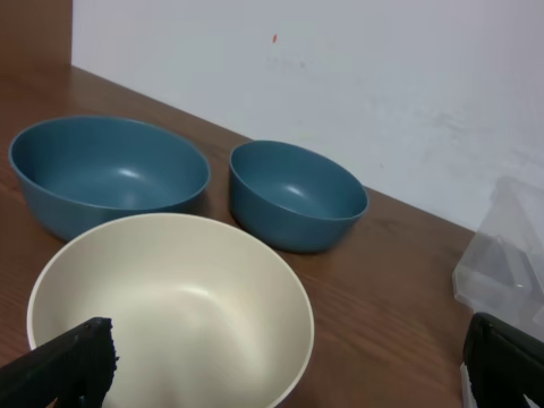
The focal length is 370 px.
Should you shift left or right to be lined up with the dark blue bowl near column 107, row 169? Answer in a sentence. To bring the tool in line with the dark blue bowl near column 107, row 169, nudge it left.
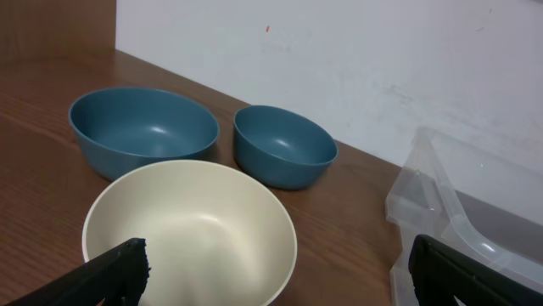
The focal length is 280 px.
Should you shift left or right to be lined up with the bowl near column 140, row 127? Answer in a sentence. To bring the tool in line with the bowl near column 140, row 127, nudge it left.
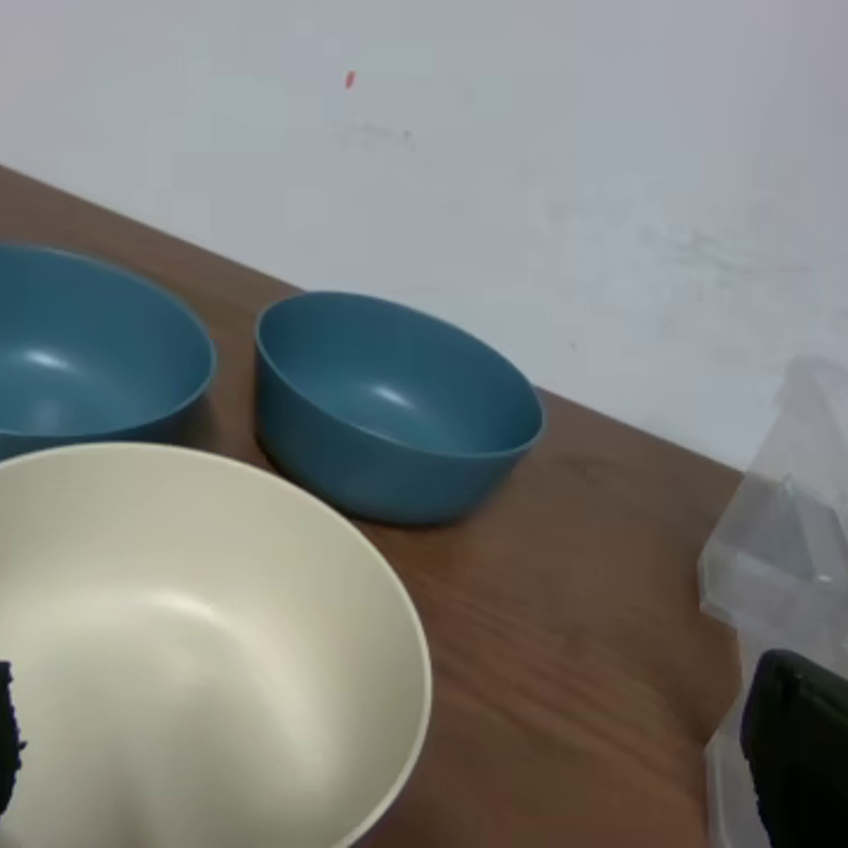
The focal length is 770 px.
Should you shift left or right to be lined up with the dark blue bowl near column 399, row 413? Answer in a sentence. To bring the tool in line with the dark blue bowl near column 399, row 413, nudge it right.
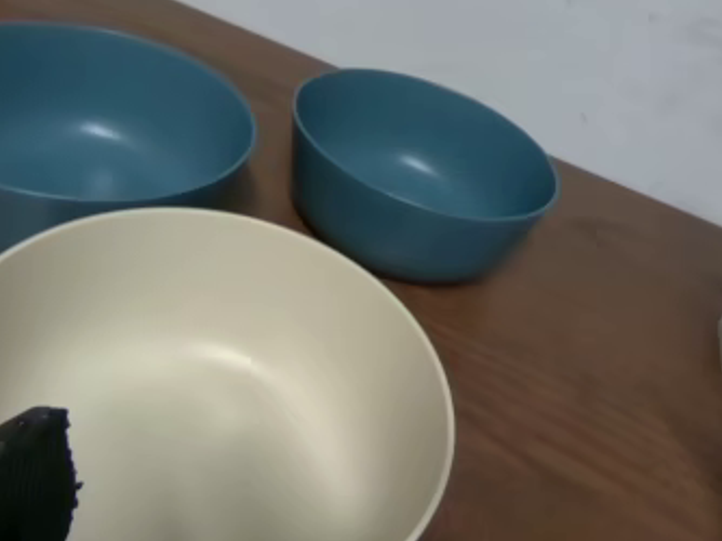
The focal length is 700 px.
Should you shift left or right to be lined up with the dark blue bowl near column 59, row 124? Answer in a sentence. To bring the tool in line with the dark blue bowl near column 59, row 124, nudge it left.
